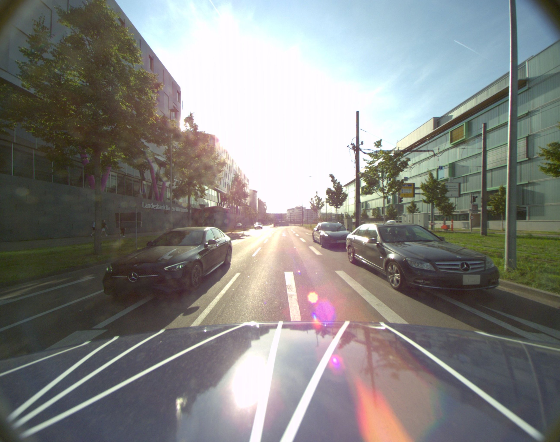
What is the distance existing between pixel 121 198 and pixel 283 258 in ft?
83.7

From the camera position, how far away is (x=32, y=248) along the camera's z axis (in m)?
12.2

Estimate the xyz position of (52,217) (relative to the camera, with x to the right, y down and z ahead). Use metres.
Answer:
(-19.77, -0.49, 17.00)

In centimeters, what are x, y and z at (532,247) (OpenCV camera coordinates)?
(1340, 131, 1049)

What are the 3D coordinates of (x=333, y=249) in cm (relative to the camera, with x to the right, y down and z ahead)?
(297, 148, 1122)

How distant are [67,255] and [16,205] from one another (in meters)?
10.1

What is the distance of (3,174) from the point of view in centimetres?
1531

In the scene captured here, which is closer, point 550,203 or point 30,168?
point 30,168

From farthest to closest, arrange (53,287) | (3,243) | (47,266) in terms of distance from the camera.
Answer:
1. (3,243)
2. (47,266)
3. (53,287)

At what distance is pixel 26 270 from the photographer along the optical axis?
7146mm

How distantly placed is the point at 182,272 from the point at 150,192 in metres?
33.9

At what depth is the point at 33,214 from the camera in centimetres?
1566

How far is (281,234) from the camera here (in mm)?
25252

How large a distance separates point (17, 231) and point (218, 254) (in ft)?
64.3

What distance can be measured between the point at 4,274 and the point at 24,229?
13648 millimetres

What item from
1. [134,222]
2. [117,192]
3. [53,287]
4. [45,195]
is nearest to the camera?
[53,287]

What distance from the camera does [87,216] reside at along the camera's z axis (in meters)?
20.1

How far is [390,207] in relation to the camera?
2329 inches

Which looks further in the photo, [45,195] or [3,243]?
[45,195]

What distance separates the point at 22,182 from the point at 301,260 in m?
22.2

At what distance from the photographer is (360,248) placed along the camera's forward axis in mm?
6044

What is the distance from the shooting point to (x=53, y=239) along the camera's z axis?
16.9 metres

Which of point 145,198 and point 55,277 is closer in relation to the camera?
point 55,277
